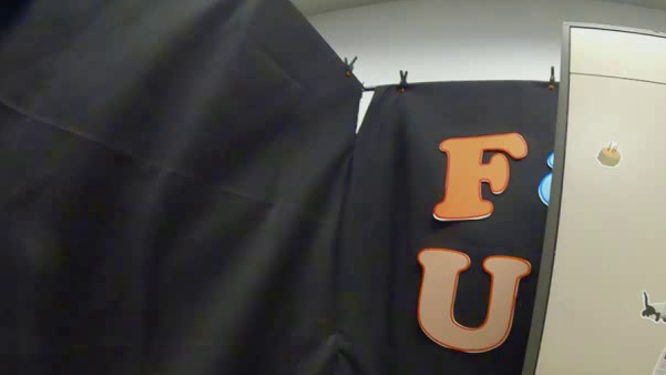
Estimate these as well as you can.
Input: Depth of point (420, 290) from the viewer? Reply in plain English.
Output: The depth of point (420, 290) is 97.9 centimeters.
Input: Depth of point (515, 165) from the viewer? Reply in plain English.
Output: The depth of point (515, 165) is 93.1 centimeters.
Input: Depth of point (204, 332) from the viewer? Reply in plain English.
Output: The depth of point (204, 332) is 66.6 centimeters.
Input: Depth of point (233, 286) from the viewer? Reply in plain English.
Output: The depth of point (233, 286) is 75.3 centimeters.
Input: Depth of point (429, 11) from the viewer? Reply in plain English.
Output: The depth of point (429, 11) is 196.7 centimeters.
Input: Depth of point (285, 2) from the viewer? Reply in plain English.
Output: The depth of point (285, 2) is 83.8 centimeters.
